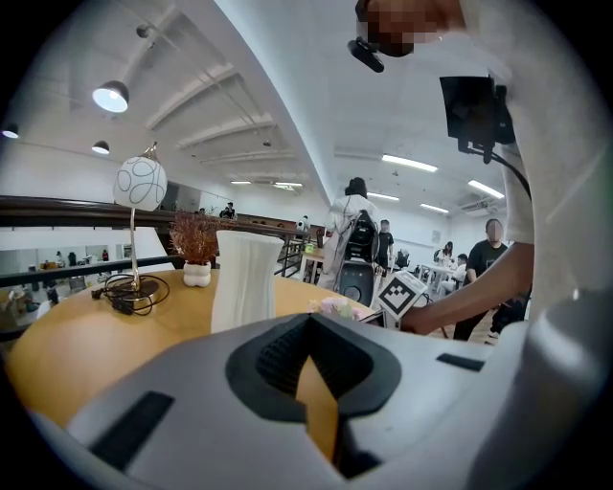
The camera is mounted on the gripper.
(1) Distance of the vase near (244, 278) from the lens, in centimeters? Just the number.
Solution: 13.9
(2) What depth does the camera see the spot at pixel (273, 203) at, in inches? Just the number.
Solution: 228.2
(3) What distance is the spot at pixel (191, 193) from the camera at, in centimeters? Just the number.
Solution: 486.9
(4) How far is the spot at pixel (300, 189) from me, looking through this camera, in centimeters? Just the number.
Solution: 564.4
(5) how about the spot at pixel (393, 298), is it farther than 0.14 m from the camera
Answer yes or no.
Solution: Yes
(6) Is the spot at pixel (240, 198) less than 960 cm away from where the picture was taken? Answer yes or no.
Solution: Yes
